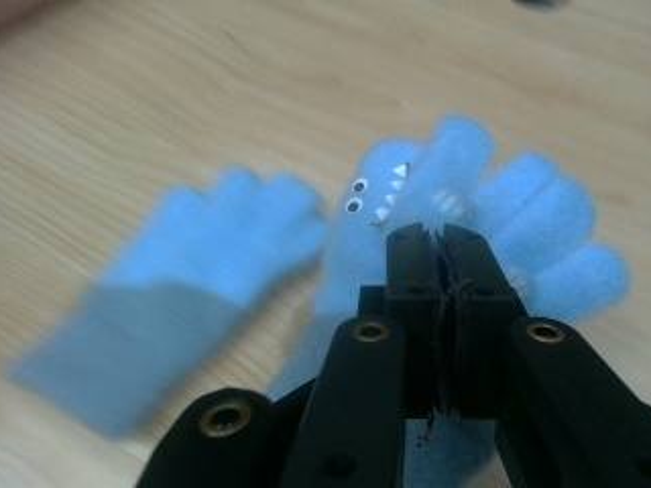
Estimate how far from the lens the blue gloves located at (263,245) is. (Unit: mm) 192 millimetres
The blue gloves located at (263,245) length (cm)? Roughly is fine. 13 centimetres
